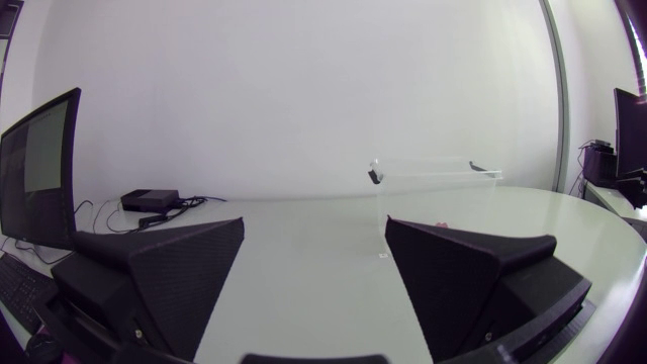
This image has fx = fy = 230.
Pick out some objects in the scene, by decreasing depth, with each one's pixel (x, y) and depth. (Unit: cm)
- black cable: [193, 201], 76.3 cm
- clear plastic container: [440, 190], 38.3 cm

